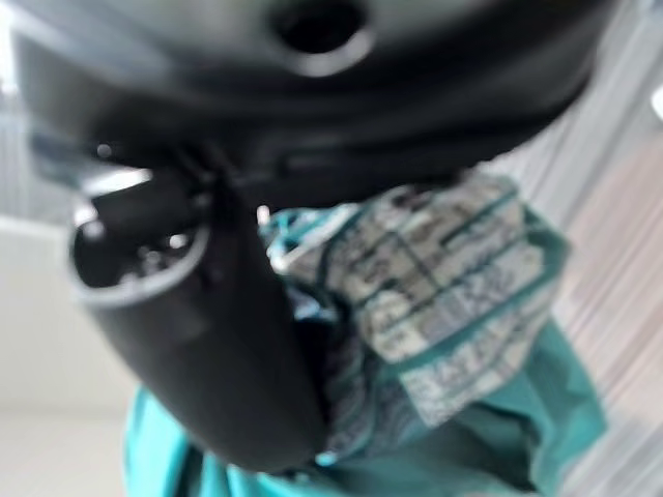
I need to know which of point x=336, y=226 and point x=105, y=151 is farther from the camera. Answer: Point x=336, y=226.
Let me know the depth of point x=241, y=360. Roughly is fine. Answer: 3 in.
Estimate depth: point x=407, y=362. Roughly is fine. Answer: 3 in.
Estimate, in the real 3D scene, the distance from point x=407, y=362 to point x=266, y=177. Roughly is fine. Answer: 2 in.
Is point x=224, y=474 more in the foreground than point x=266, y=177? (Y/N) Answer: N.
